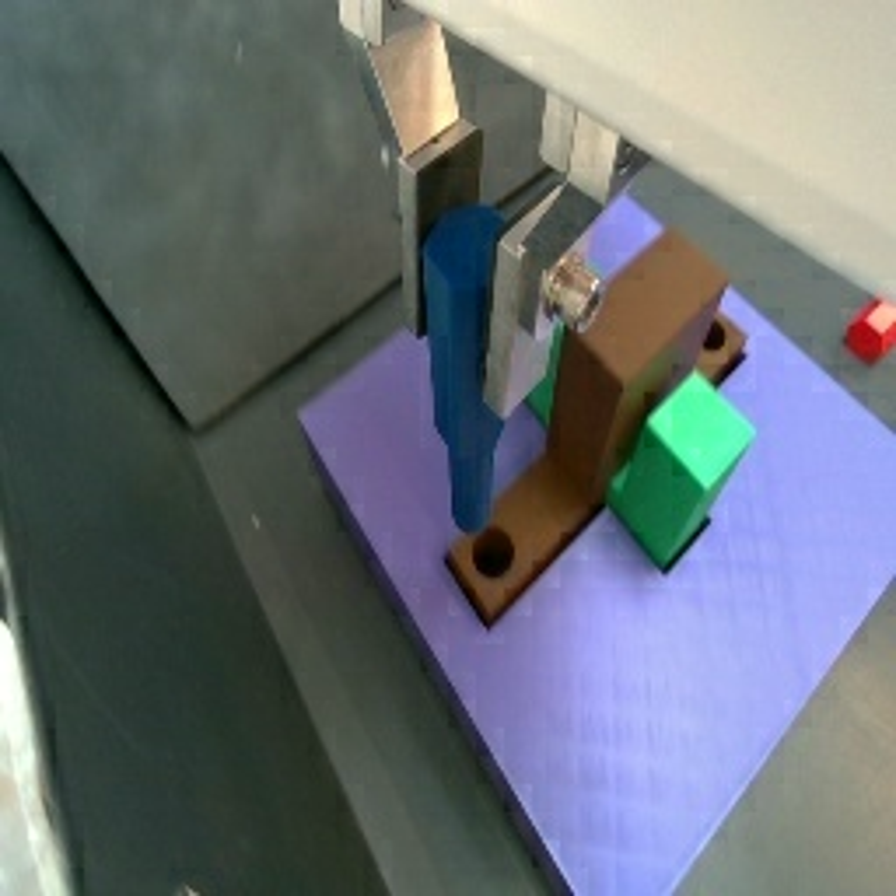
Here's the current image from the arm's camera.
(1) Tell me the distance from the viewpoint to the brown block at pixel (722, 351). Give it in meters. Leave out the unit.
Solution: 0.283
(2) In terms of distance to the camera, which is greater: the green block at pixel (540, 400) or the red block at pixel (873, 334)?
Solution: red block
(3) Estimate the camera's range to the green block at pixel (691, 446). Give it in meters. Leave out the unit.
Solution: 0.210
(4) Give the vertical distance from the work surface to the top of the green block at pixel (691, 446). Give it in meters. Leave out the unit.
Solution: 0.108
